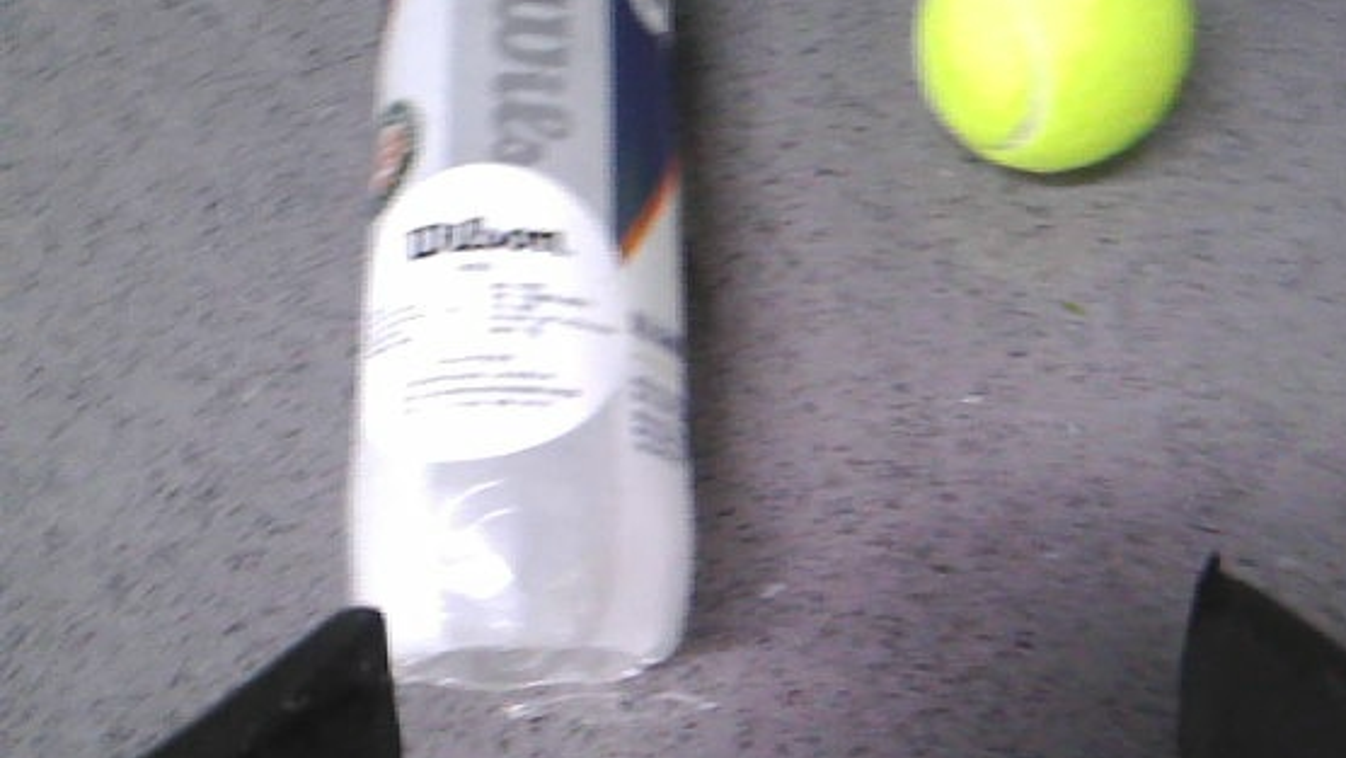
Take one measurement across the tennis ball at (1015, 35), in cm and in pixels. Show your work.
Real size: about 6.8 cm
Endpoints: (916, 35), (1192, 35)
Size in pixels = 1192 - 916 = 276 px
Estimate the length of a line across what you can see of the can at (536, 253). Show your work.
Real size: about 7.1 cm
Endpoints: (366, 253), (679, 253)
Size in pixels = 679 - 366 = 313 px
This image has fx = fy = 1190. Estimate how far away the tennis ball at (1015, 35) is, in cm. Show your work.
Distance = focal length * real size / size in pixels = 1190 * 6.8 / 276 = 29.3 cm
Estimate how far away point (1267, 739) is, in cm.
9.8
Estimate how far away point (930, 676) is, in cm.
28.3
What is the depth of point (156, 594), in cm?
31.5
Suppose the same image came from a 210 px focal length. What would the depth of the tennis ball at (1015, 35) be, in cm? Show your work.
Distance = focal length * real size / size in pixels = 210 * 6.8 / 276 = 5.2 cm
